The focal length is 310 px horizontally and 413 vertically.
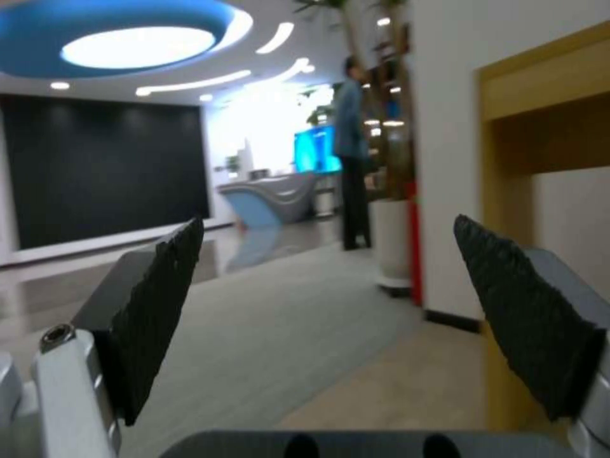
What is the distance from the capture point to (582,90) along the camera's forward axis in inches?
25.19

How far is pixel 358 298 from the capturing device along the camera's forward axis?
7.296ft

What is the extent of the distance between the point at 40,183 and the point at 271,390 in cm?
531.8

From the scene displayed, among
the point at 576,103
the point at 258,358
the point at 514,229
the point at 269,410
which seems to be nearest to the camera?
the point at 576,103

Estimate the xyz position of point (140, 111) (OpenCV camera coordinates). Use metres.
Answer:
(-2.951, -1.563, 5.502)

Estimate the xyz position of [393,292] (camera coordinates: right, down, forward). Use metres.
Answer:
(0.656, 0.359, 2.294)

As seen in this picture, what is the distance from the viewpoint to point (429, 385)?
118.8 centimetres

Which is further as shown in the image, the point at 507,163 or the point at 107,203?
the point at 107,203

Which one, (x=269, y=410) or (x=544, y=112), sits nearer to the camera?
(x=544, y=112)

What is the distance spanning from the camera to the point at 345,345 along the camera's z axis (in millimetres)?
1576

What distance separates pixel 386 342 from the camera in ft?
5.113

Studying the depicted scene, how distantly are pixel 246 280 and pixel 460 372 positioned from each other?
2.177 metres

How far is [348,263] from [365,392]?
2.166 meters

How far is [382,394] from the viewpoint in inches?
45.91

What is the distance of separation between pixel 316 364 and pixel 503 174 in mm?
980

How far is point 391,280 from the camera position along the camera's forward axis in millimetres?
2208

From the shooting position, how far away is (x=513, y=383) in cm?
89.8

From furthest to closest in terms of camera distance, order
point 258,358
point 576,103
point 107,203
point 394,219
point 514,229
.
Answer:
point 107,203 → point 394,219 → point 258,358 → point 514,229 → point 576,103

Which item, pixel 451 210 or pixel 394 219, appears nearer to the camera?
pixel 451 210

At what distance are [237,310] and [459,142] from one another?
1.640 metres

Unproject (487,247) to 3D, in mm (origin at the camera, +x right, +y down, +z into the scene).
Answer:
(61, 5, 102)

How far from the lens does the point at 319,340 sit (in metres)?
1.671

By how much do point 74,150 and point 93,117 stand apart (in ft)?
1.679
